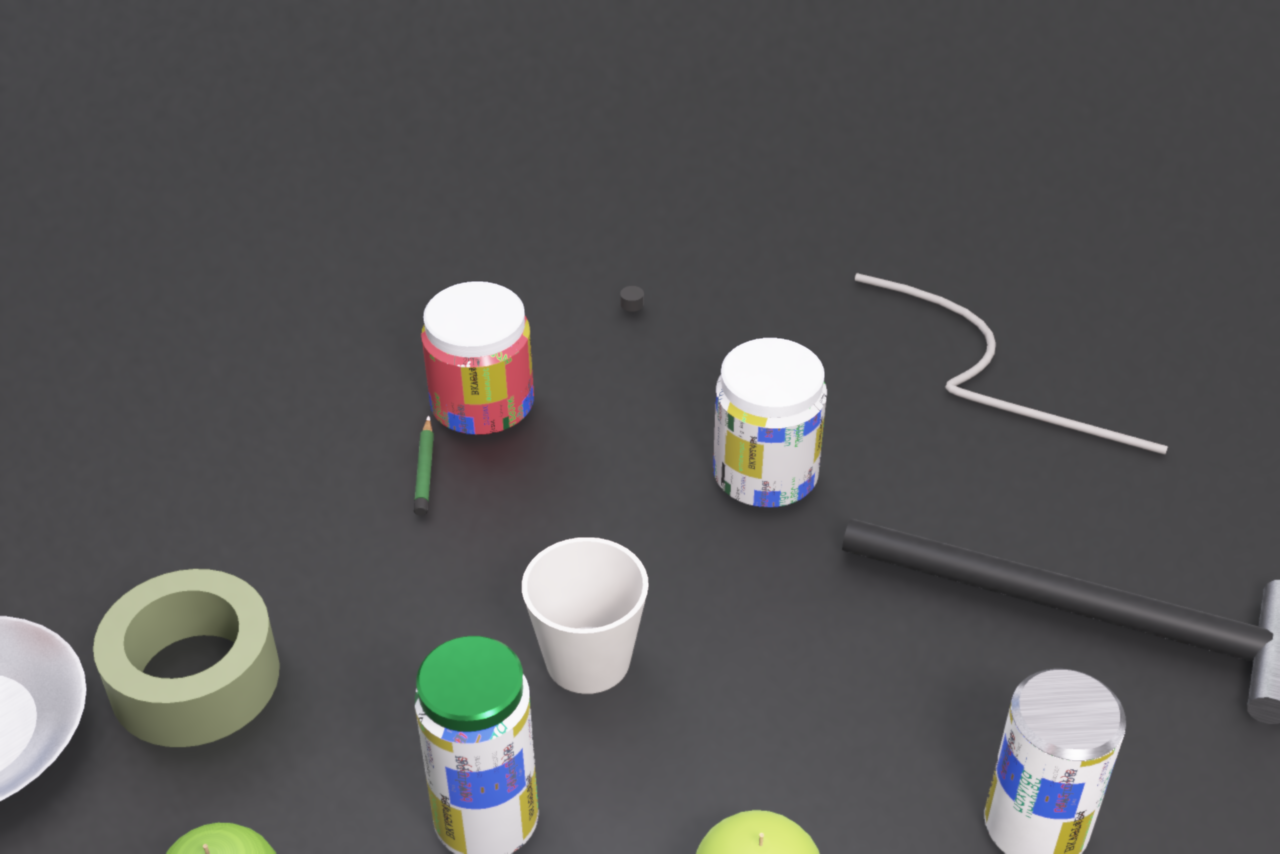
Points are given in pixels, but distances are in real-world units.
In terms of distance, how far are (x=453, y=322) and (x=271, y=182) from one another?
1.297ft

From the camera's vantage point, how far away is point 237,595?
1130 millimetres

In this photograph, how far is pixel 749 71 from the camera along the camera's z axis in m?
1.707

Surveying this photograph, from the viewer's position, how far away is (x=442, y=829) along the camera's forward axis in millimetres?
1022

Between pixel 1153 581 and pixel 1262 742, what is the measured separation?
0.483 feet

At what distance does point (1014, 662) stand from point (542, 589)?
0.331 metres

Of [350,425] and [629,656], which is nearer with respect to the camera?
[629,656]

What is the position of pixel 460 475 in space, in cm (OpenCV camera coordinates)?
(-13.9, 3.8, 128.1)

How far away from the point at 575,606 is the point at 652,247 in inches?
17.58

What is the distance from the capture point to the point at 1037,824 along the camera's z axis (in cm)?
99.6

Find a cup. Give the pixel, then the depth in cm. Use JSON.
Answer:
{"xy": [586, 600], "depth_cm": 115.2}

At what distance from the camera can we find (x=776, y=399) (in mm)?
1183

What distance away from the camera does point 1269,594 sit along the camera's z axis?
1.163 m

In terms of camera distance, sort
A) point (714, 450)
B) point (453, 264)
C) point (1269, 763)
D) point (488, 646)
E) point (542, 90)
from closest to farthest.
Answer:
point (488, 646) → point (1269, 763) → point (714, 450) → point (453, 264) → point (542, 90)

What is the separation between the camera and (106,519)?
1248mm

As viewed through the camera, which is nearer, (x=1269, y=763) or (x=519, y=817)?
(x=519, y=817)

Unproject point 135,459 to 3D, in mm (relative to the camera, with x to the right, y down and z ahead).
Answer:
(-395, 25, 1295)

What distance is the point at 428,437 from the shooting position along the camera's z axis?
4.256 ft
